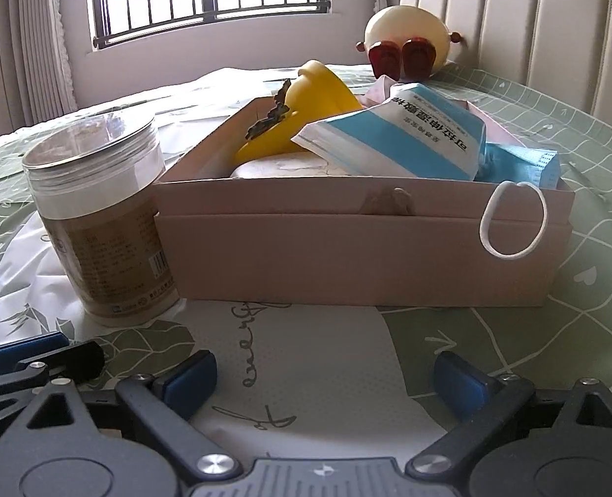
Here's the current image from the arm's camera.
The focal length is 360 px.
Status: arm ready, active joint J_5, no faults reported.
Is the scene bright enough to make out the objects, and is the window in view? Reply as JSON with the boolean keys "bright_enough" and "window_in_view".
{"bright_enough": true, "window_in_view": true}
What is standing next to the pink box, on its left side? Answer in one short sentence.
A jar with a clear top and a brown lower part is next to the pink box.
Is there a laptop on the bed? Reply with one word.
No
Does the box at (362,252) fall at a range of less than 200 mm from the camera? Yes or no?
Yes.
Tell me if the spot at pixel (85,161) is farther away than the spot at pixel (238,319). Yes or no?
No.
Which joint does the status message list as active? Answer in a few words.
Joint J_5
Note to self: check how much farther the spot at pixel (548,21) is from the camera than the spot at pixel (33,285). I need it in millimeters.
279
